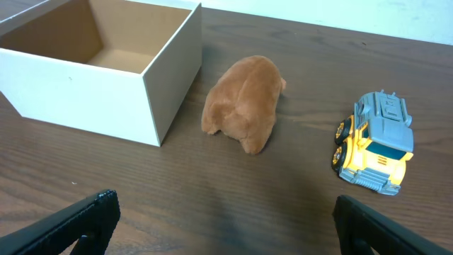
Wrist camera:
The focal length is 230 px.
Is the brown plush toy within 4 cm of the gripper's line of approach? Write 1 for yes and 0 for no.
1
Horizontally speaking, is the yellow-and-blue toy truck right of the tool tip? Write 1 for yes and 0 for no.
1
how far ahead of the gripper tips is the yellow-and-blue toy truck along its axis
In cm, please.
12.6 cm
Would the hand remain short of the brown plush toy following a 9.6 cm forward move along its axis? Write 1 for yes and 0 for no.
1
